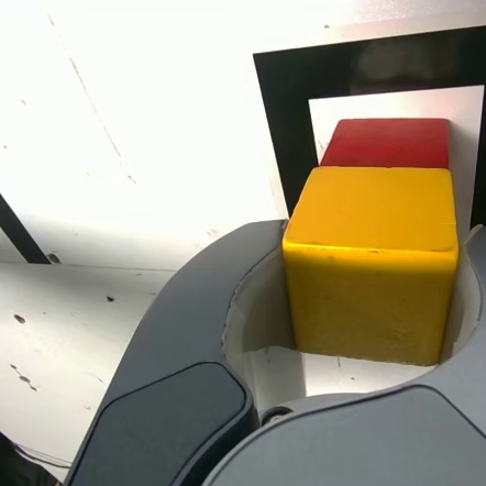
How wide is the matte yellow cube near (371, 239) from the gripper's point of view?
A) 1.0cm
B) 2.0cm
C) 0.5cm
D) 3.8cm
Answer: D
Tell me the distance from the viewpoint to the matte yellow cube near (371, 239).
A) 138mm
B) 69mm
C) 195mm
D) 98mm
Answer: D
